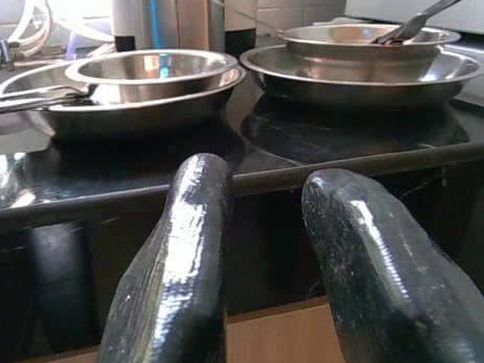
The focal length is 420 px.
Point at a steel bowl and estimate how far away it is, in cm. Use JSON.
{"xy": [356, 60], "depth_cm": 32.6}
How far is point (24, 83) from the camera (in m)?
0.34
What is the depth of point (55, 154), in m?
0.28
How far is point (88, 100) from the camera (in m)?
0.29
